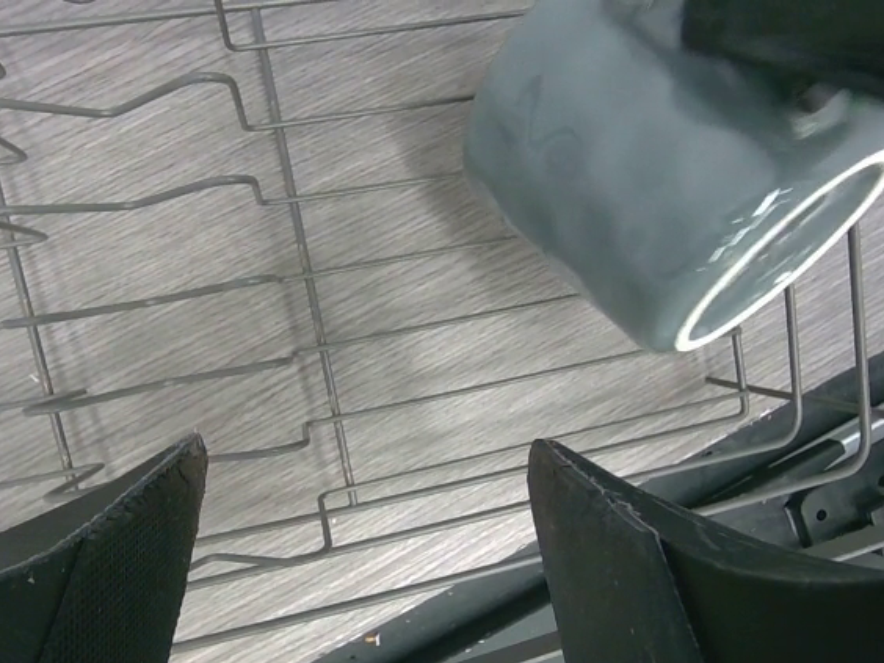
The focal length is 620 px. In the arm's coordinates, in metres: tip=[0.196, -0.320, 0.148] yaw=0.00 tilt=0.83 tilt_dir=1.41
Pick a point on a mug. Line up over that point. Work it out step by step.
Mug: at (676, 181)
Going straight down, the gripper lands at: (326, 403)
Offset right in the image ≈ 0.071 m
Offset up in the image ≈ 0.066 m
Image right, in the arm's axes = (cos(yaw), sin(yaw)) = (cos(0.00), sin(0.00)) = (1.000, 0.000)
Image up, in the arm's axes = (-sin(yaw), cos(yaw)) = (0.000, 1.000)
Move = offset right × image right + offset up × image up = 0.071 × (1.000, 0.000) + 0.066 × (0.000, 1.000) = (0.071, 0.066) m
Goal = tip + move = (0.196, -0.320) + (0.071, 0.066) = (0.267, -0.254) m
Length of the move = √(0.071² + 0.066²) = 0.097 m
Already lined up (within 0.02 m)? 0.097 ≥ 0.02, so no
